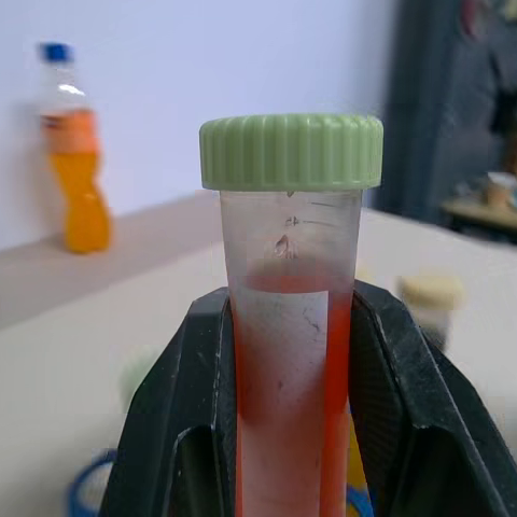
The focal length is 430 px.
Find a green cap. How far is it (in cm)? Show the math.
Position in the image: (257, 153)
Edges: (200, 152), (381, 152)
Size in pixels = 381 - 200 = 181 px
Actual size ≈ 3.2 cm
Distance from the camera = focal length * actual size / size in pixels = 430 * 3.2 / 181 = 7.6 cm
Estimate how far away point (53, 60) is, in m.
0.47
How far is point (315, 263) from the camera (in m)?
0.08
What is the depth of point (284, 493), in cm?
9.0
